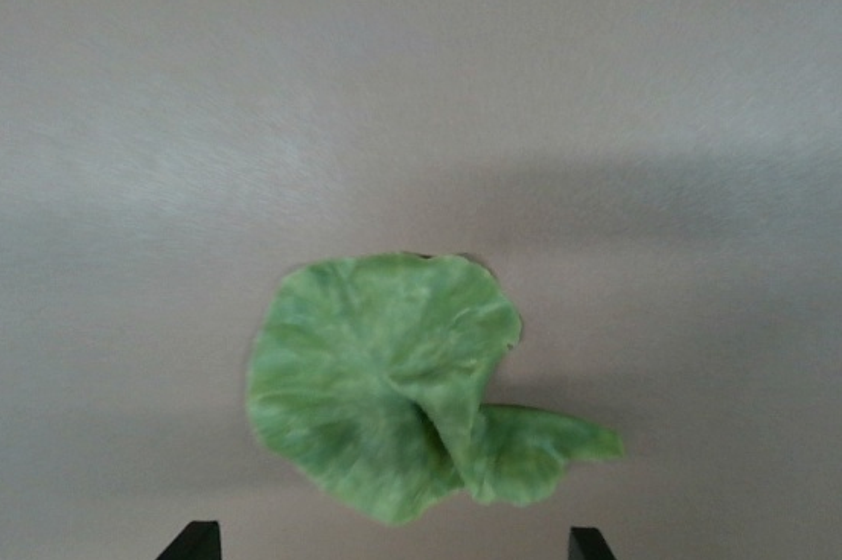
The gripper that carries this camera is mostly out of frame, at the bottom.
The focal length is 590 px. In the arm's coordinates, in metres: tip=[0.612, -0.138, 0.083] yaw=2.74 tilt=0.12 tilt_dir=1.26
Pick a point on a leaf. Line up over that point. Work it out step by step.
Leaf: at (378, 349)
Spot straight below the gripper: (404, 447)
Offset right in the picture ≈ -0.009 m
Offset up in the picture ≈ 0.042 m
Picture right, in the arm's axes = (cos(yaw), sin(yaw)) = (cos(2.74), sin(2.74)) = (-0.920, 0.391)
Picture up, in the arm's axes = (-sin(yaw), cos(yaw)) = (-0.391, -0.920)
Move = offset right × picture right + offset up × picture up = -0.009 × (-0.920, 0.391) + 0.042 × (-0.391, -0.920) = (-0.008, -0.042) m
Target = tip + move = (0.612, -0.138) + (-0.008, -0.042) = (0.604, -0.180) m
Distance to move = √((-0.008)² + (-0.042)²) = 0.043 m
Lined up already (within 0.02 m)? 0.043 ≥ 0.02, so no
